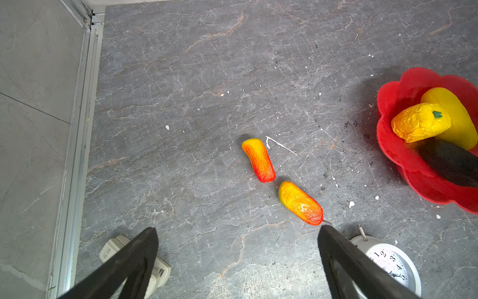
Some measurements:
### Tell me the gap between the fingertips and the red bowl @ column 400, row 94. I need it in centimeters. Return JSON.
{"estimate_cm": 44.8}

